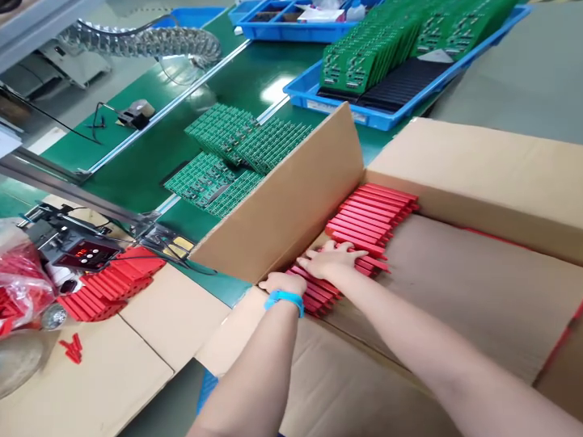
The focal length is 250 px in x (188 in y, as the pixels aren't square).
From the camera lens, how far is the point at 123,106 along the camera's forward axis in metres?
1.116

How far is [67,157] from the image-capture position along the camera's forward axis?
92.0cm

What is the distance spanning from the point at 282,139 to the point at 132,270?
57.0 cm

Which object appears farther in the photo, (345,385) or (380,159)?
(380,159)

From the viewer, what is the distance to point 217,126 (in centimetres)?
65.8

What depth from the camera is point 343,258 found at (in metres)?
0.464

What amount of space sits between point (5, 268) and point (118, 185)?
56.7 cm

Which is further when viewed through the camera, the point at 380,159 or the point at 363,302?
the point at 380,159

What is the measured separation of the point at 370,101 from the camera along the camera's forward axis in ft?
2.467

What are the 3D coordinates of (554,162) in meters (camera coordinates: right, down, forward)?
(0.455, -0.130, 0.535)

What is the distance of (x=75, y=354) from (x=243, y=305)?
1.605ft

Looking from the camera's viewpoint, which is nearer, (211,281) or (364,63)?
(211,281)

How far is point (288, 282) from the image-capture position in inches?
16.29

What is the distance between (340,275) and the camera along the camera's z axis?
16.29 inches

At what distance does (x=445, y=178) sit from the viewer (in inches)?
21.13

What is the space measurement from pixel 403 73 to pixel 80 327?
1.263 meters

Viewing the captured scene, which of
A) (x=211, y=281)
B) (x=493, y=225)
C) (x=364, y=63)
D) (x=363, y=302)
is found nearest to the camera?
(x=363, y=302)

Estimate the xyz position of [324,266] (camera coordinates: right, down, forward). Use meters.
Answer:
(0.053, 0.110, 0.443)

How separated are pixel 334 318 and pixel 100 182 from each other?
105.4cm

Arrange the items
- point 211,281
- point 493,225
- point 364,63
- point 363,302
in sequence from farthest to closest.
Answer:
point 364,63
point 211,281
point 493,225
point 363,302

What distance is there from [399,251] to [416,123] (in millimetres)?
365

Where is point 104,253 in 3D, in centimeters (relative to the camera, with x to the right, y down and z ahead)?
(-49.6, 12.3, 58.9)

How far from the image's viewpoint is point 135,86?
1.172m
